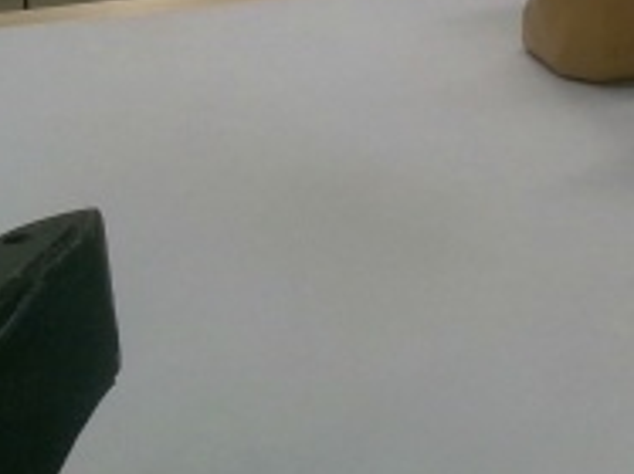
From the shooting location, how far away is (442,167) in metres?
0.291

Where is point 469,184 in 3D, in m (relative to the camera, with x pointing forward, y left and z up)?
(0.282, -0.060, 0.021)

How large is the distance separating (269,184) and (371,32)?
0.552 ft

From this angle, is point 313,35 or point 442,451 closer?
point 442,451

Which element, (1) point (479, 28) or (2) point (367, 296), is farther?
(1) point (479, 28)

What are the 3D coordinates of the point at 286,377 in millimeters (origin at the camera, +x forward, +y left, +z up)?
(203, 8, -38)

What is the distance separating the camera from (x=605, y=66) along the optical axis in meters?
0.351

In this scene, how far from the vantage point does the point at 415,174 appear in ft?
0.945

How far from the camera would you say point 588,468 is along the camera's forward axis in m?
0.176

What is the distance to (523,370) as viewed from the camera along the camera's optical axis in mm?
203

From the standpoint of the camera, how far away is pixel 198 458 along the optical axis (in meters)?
0.183

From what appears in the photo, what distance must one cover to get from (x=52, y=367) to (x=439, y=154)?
0.786ft

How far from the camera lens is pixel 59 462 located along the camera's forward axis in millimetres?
84

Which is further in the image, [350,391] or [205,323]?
[205,323]

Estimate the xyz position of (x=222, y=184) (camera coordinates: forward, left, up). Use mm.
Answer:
(283, 35, 20)

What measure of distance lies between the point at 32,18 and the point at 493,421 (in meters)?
0.421

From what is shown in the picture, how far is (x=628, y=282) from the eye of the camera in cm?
23.3

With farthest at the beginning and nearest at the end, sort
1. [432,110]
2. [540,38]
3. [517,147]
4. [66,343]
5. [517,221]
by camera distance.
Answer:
[540,38] > [432,110] > [517,147] > [517,221] > [66,343]

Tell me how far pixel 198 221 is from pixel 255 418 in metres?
0.091

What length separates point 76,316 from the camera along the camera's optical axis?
0.085 m

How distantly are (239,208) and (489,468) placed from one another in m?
0.133

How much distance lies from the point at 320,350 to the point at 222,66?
0.676 feet

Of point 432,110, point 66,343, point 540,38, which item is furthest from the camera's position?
point 540,38
